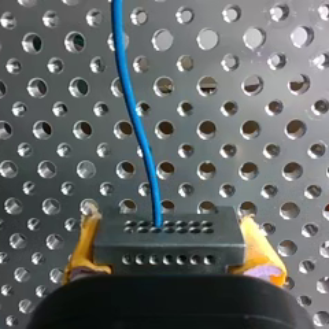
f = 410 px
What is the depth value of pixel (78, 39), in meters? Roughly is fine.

0.19 meters.

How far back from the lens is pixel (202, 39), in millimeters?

185 millimeters.

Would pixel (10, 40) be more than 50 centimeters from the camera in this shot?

Nope.

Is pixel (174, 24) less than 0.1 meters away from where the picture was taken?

Nope.

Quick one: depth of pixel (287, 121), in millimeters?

190 millimeters.

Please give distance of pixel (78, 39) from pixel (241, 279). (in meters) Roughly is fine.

0.15 meters.

